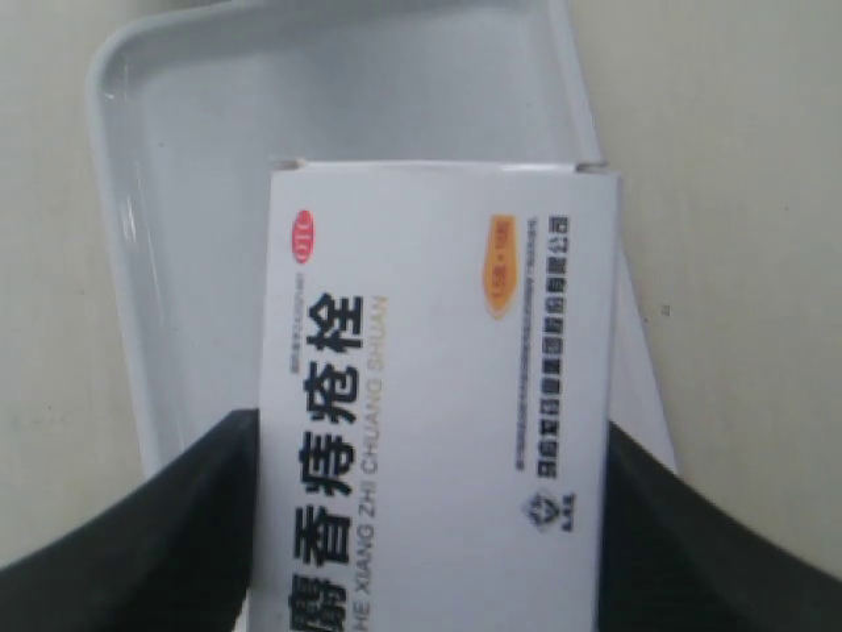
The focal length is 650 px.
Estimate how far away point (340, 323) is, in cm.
11.0
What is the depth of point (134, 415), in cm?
26.1
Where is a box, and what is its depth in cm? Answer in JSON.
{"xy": [440, 292], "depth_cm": 10.7}
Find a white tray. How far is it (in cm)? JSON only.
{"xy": [203, 95], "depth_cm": 27.3}
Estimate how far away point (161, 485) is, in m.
0.088
